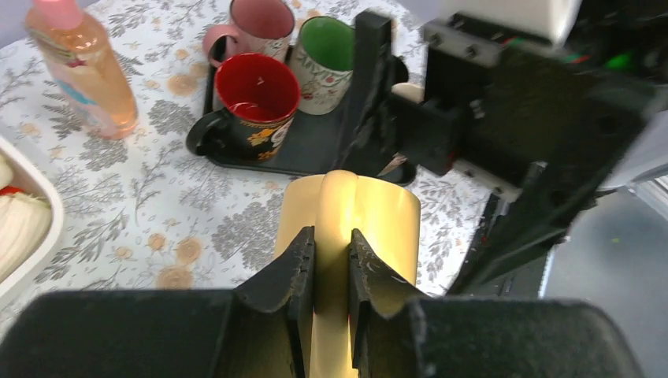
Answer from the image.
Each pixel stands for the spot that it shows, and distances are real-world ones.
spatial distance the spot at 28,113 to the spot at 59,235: 20.9 centimetres.
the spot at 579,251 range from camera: 66.4 centimetres.
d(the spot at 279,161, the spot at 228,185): 8.5 centimetres.
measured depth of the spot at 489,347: 3.0 centimetres.
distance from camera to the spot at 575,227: 68.6 centimetres.
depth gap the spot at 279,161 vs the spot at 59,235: 19.4 centimetres.
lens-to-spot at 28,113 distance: 41.8 centimetres.
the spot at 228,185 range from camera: 47.2 centimetres.
